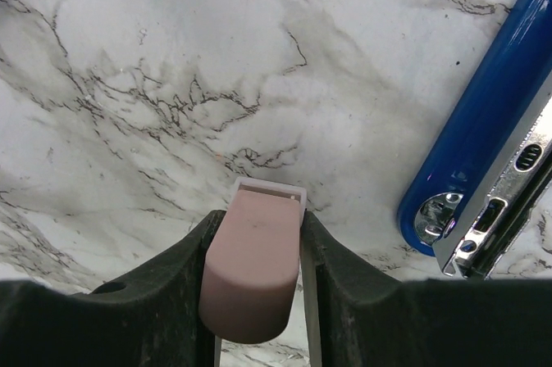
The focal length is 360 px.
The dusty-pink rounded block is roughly 2.5 centimetres across.
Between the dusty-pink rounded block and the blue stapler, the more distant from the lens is the blue stapler.
